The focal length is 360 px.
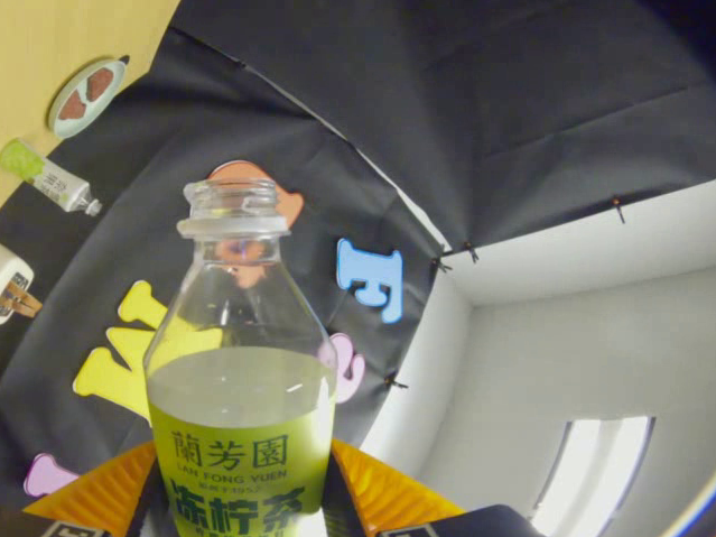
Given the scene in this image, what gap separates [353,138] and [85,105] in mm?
894

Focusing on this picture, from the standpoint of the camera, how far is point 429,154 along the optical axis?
4.102 feet

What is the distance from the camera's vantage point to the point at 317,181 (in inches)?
45.35

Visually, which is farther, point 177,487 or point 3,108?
point 3,108

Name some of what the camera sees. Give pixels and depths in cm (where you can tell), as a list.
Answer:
- little plate [86, 96]: 45.9 cm
- small green-capped bottle [47, 177]: 39.3 cm
- clear juice bottle [240, 388]

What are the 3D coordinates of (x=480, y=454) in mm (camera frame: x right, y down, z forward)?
(761, 1106, 1651)

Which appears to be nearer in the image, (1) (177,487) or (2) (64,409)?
(1) (177,487)

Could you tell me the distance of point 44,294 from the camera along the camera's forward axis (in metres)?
0.54

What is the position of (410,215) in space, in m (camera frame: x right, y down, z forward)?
(0.235, -0.256, 1.535)

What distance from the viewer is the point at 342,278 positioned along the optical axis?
1187 mm

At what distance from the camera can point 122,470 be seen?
0.08 meters

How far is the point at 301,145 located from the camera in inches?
43.57

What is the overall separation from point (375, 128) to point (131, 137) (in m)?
0.78

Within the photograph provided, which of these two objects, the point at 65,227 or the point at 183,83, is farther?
the point at 183,83

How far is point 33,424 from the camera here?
45.9cm

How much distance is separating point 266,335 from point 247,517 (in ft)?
0.23

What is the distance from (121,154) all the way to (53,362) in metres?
0.59

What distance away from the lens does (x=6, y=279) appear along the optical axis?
0.34m
